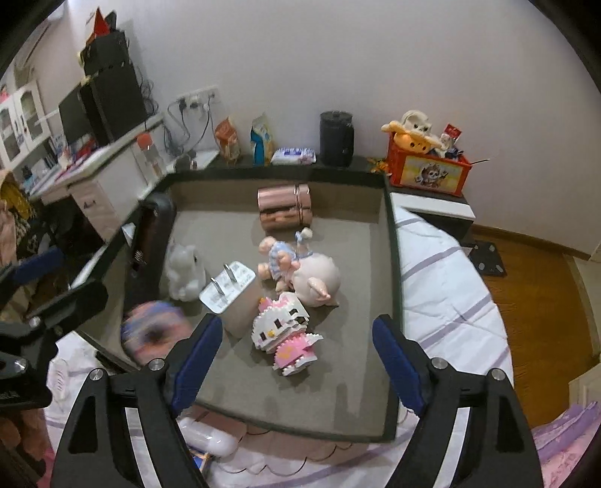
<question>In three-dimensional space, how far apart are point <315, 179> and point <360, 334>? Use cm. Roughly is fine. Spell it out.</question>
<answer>Sixteen centimetres</answer>
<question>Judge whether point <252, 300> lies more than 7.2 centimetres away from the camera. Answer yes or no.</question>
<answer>Yes</answer>
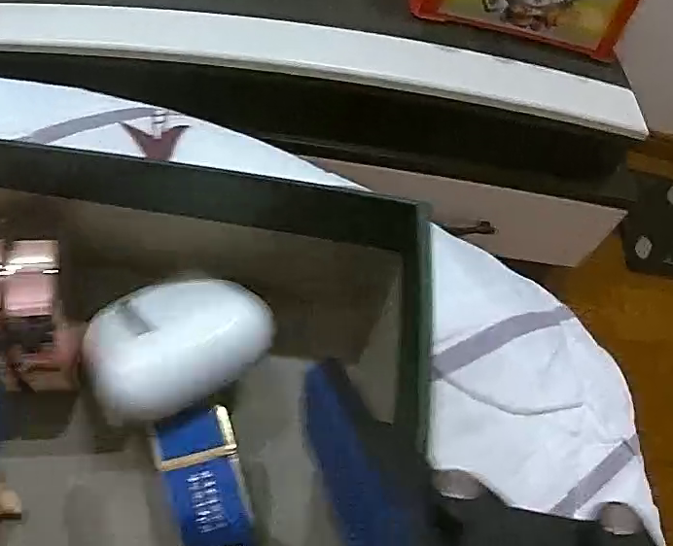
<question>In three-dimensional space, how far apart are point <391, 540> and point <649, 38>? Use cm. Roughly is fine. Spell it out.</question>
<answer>One hundred twenty-three centimetres</answer>
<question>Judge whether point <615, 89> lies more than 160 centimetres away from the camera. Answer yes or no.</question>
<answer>No</answer>
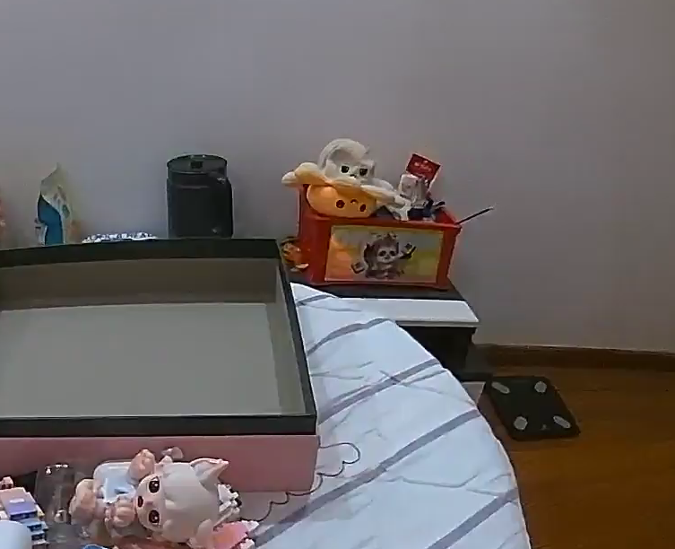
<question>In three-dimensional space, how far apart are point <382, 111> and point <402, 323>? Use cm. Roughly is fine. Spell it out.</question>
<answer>Fifty-one centimetres</answer>
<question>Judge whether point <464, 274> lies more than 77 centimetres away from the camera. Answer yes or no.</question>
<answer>Yes</answer>
